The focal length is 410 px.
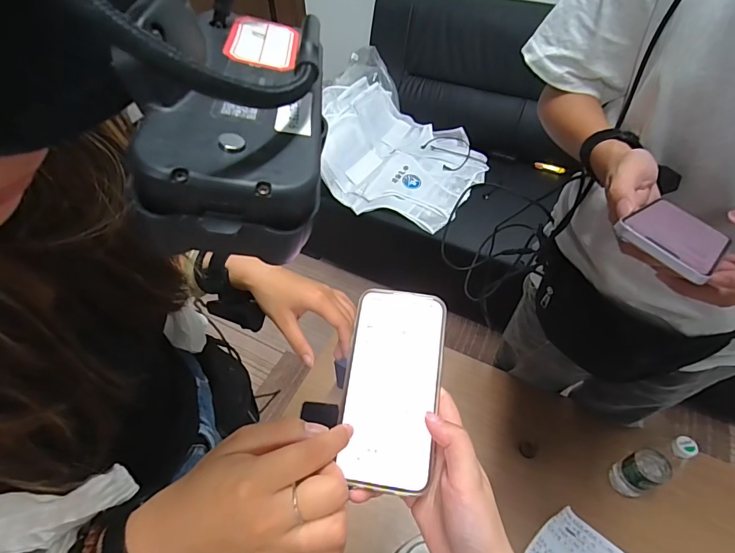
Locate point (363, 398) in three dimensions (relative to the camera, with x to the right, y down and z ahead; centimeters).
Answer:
(-0.4, 9.2, 31.2)

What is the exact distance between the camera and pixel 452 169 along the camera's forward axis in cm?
156.4

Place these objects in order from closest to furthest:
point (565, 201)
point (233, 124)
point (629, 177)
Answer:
point (233, 124) < point (629, 177) < point (565, 201)

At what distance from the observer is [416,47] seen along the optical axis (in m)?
1.643

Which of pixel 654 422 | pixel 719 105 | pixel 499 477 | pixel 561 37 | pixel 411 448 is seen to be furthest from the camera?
pixel 654 422

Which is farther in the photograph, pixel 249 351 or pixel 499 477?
pixel 249 351

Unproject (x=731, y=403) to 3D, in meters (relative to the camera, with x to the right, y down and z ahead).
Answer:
(1.112, 0.388, 1.288)

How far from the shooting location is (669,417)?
4.621 ft

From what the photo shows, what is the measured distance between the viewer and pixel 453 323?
1.662 metres

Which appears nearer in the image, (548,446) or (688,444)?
(688,444)

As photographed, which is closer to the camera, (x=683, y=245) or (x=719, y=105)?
(x=683, y=245)

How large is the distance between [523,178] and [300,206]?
1640mm

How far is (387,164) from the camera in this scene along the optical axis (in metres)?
1.546

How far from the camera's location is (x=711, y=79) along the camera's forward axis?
41.5 centimetres

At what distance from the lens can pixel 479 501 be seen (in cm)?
26.1

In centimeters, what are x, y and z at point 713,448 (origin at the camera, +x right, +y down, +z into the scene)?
(107.7, 53.6, 131.3)

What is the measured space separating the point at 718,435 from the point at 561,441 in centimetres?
79.8

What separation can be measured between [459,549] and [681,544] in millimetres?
810

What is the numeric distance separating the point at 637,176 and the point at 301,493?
37.0cm

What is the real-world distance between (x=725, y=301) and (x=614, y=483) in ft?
2.227

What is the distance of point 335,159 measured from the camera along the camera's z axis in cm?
146.2

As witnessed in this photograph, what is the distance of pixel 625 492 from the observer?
84.2cm

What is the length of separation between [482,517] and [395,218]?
123.5 cm
